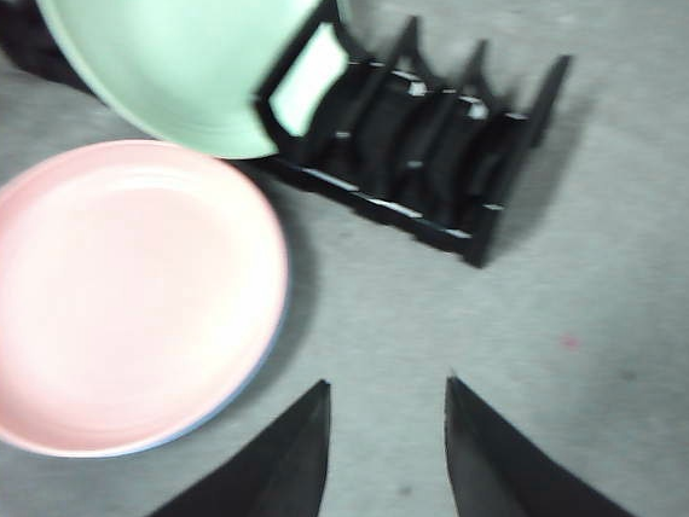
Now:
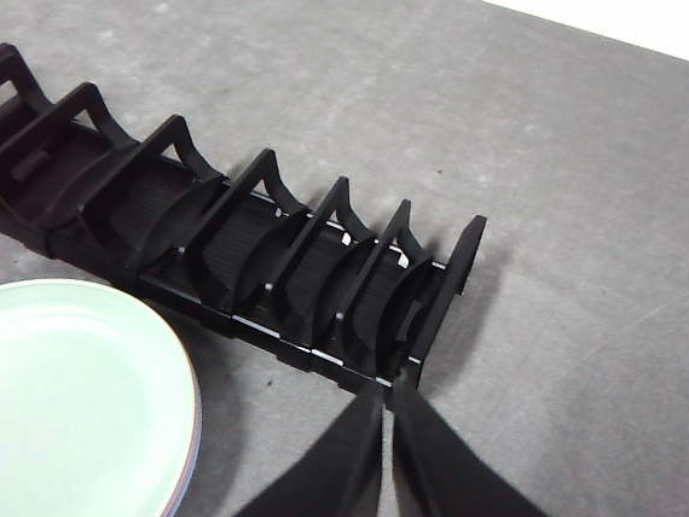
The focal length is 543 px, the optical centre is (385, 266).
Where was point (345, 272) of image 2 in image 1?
[417, 126]
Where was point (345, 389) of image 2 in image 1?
[421, 241]
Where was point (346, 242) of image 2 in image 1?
[415, 93]
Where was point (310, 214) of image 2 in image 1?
[376, 63]
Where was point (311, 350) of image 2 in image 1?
[387, 204]
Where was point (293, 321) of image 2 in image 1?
[367, 175]
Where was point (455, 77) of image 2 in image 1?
out of view
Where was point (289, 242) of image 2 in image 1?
[359, 93]
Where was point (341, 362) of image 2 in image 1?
[418, 216]
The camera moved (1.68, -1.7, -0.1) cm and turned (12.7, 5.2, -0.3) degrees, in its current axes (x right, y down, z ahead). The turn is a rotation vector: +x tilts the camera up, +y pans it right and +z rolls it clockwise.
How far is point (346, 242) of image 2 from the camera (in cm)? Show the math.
Match in image 1: (415, 93)
Lens distortion: small
With the camera's turn undone = (415, 93) rotated by (-12.7, -5.2, 0.3) degrees = (366, 219)
Shift in y = 219 - 242 = -23 px
Pixels from centre = 219 - 266 = -47 px
Depth = (focal length × move down - pixels from centre × move ahead) / shift = (543 × (-1.7) - (-47) × (-0.1)) / (-23) = (-923.1 - 4.7) / (-23) = -927.8 / (-23) = 40.3 cm
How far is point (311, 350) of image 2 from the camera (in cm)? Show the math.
Match in image 1: (387, 204)
Lens distortion: small
With the camera's turn undone = (387, 204) rotated by (-12.7, -5.2, 0.3) degrees = (337, 325)
Shift in x = 337 - 311 = 26 px
Pixels from centre = 337 - 385 = -48 px
Depth = (focal length × move right - pixels from centre × move ahead) / shift = (543 × 1.68 - (-48) × (-0.1)) / 26 = (912.24 - 4.8) / 26 = 907.44 / 26 = 34.9 cm
